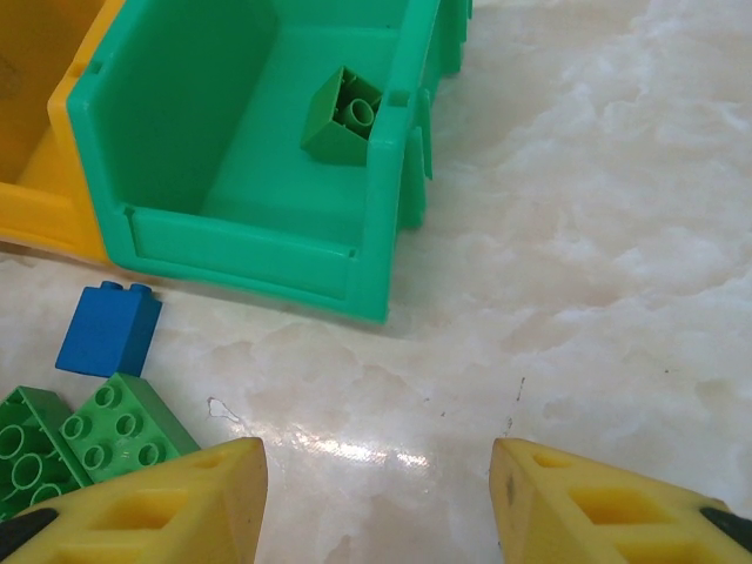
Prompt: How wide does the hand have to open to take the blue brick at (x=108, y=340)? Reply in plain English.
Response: Close to 35 millimeters.

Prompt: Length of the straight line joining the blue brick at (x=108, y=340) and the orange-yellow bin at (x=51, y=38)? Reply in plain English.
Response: About 189 millimeters, straight-line.

